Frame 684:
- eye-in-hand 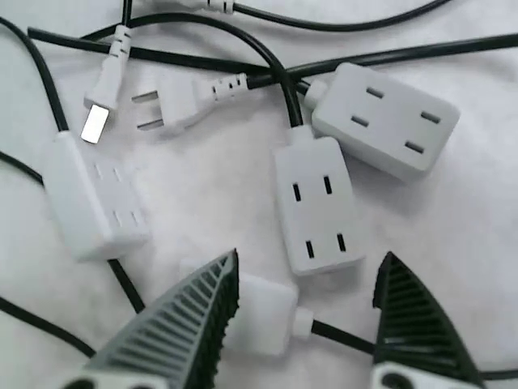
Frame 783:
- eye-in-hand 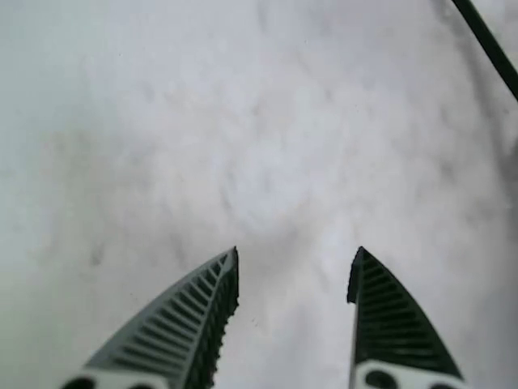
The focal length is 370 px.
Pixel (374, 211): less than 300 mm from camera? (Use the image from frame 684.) yes
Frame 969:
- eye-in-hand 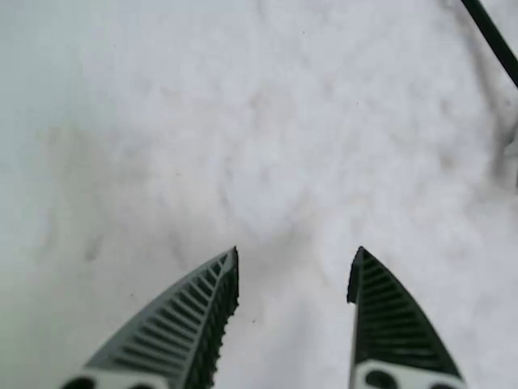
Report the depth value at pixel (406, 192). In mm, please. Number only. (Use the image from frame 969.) 132
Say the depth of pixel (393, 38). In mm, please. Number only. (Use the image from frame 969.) 137
